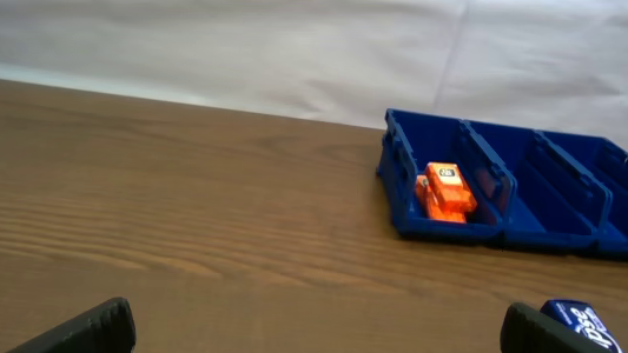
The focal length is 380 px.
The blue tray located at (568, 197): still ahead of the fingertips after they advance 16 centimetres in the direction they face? yes
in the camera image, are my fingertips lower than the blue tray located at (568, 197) Yes.
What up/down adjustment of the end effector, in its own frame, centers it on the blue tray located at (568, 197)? It's 0.122 metres down.
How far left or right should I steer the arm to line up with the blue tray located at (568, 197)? About 0.261 metres to the right, I think.
